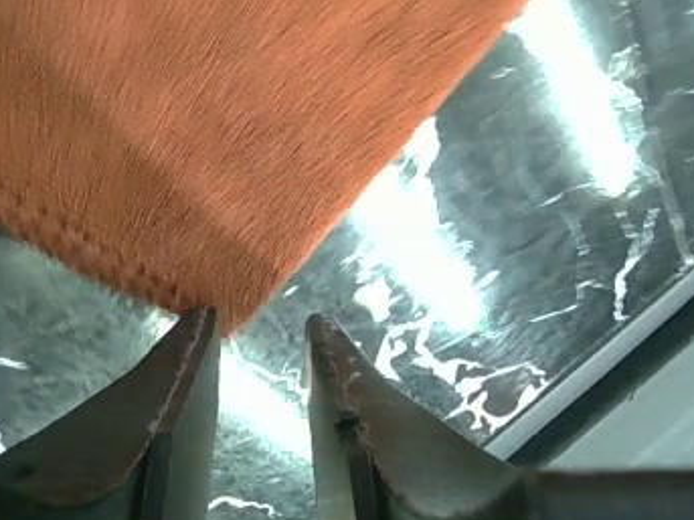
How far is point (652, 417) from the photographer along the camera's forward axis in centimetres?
31.1

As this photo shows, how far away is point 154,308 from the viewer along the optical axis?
16.9 cm

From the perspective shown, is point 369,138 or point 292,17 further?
point 369,138

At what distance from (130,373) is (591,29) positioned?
138mm

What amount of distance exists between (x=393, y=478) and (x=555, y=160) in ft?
0.491

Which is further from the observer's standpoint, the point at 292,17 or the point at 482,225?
the point at 482,225

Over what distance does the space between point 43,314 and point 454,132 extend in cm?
9.9

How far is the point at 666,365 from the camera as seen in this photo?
296mm

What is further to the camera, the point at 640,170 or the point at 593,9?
the point at 640,170

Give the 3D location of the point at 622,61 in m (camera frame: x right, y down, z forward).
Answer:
(0.067, -0.049, 0.199)

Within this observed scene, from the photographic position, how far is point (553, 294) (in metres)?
0.239

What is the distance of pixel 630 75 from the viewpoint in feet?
0.666

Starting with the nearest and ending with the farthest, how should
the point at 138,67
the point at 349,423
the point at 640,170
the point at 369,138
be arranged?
the point at 349,423, the point at 138,67, the point at 369,138, the point at 640,170

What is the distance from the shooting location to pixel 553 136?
0.201 metres

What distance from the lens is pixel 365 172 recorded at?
0.158 metres

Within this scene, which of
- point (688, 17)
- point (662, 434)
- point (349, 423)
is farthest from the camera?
point (662, 434)

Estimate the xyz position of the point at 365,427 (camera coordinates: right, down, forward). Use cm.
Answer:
(0.2, 1.9, 9.0)

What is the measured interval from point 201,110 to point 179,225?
0.024m

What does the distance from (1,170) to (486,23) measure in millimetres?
92

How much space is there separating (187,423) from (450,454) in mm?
37

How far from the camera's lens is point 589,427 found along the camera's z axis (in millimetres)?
294

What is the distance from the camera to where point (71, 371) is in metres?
0.166

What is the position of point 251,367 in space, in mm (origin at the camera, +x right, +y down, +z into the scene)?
(-24, 26, 193)
